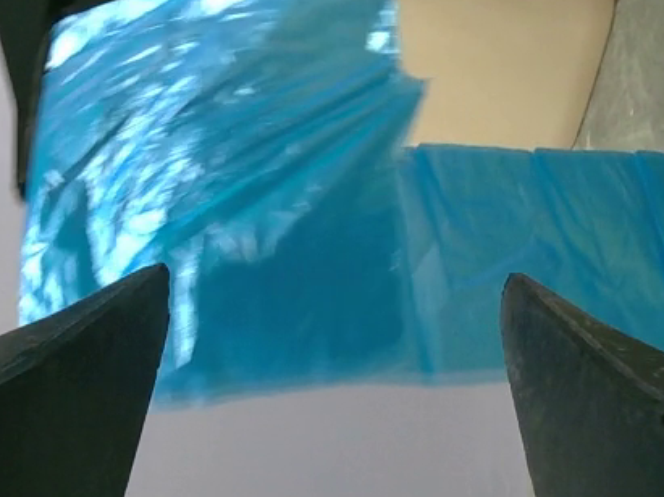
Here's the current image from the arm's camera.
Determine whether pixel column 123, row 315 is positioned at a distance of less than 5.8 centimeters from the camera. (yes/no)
no
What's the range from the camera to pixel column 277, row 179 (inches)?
~6.0 inches
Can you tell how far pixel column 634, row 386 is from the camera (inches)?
~3.2 inches
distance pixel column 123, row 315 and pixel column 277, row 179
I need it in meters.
~0.048 meters
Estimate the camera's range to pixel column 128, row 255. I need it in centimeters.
~15.9 centimeters
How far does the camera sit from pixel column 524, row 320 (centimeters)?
~13.1 centimeters
